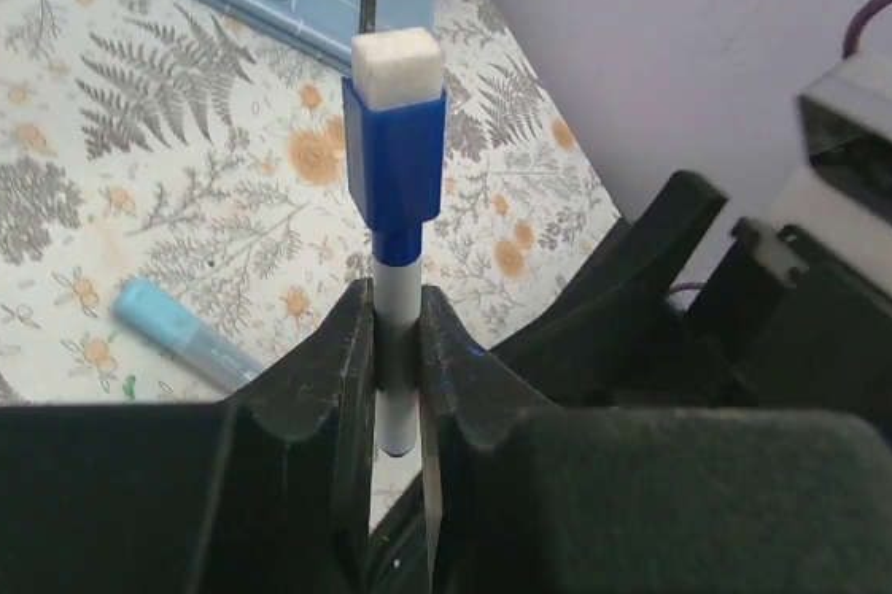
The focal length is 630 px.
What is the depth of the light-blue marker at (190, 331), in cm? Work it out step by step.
Actual size ≈ 2.4 cm
Edge pixels: (175, 355), (199, 319)
Size in pixels = √((199 - 175)² + (355 - 319)²) = 43 px
Distance = focal length × actual size / size in pixels = 630 × 2.4 / 43 = 35.2 cm
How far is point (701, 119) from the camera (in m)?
0.71
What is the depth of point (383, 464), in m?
0.43
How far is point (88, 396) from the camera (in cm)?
32.9
